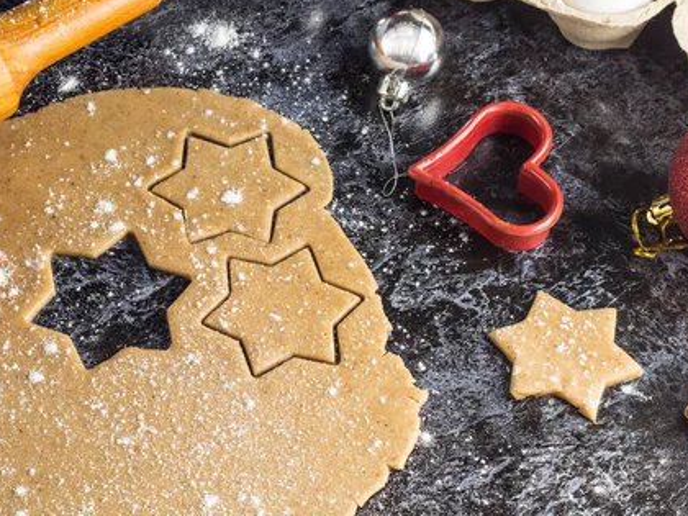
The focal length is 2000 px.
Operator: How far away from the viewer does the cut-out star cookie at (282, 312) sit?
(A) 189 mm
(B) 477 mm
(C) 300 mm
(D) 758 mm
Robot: D
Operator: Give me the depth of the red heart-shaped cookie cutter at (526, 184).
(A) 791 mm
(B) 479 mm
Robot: A
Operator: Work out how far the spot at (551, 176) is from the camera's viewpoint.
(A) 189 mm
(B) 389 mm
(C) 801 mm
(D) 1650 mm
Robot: C
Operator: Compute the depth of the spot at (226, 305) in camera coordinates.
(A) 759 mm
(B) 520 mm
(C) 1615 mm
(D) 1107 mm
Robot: A
